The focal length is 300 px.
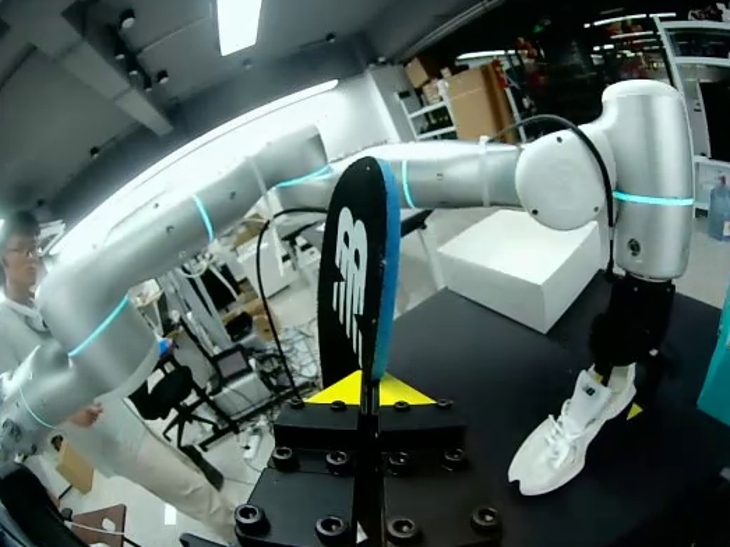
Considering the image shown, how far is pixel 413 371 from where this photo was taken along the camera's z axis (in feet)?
2.181

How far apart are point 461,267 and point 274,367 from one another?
5.786 feet

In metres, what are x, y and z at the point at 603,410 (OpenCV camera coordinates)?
(0.323, 0.191, 0.271)

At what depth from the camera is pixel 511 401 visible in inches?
18.61

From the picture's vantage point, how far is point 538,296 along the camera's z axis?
0.535m

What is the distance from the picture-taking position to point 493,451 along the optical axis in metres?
0.401

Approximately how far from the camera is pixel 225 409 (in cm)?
172.0

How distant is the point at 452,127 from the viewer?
4037 mm

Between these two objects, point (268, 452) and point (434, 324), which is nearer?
point (434, 324)

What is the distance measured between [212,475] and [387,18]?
586.6 centimetres

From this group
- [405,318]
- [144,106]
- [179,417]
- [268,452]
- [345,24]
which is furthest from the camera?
[345,24]

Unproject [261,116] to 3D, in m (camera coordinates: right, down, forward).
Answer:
(-1.681, -2.518, 4.082)

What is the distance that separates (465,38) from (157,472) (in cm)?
597.3

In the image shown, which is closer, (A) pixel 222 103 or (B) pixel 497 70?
(B) pixel 497 70

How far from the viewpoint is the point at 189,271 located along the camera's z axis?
1.814 m

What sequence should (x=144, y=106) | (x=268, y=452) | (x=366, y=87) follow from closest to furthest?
(x=268, y=452) → (x=144, y=106) → (x=366, y=87)

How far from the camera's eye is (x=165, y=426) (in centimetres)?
195.2

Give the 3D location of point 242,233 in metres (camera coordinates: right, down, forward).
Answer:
(-1.779, -0.569, 3.999)

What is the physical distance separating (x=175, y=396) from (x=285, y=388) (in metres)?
0.850

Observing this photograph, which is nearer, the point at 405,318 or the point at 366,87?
the point at 405,318

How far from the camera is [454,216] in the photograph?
12.288 ft

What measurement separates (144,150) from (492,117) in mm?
5116

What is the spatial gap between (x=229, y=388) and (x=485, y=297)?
1.689m
